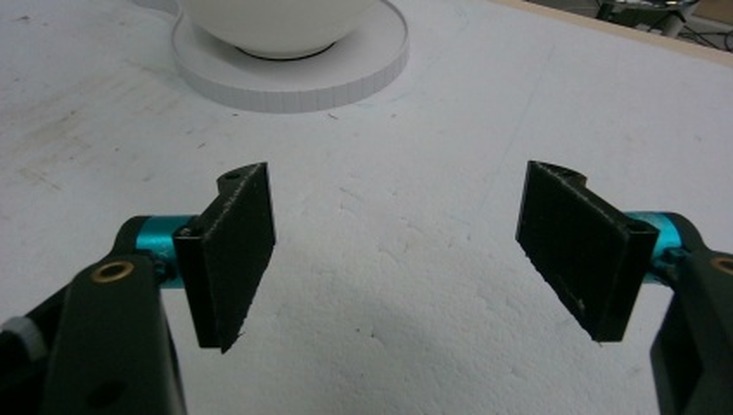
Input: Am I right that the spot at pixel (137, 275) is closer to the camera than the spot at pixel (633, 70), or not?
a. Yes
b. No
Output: a
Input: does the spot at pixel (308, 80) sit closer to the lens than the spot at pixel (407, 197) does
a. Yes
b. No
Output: b
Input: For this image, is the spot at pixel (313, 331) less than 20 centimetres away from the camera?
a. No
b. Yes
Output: b
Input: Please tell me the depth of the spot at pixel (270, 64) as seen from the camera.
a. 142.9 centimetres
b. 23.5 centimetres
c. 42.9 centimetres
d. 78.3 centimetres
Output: b
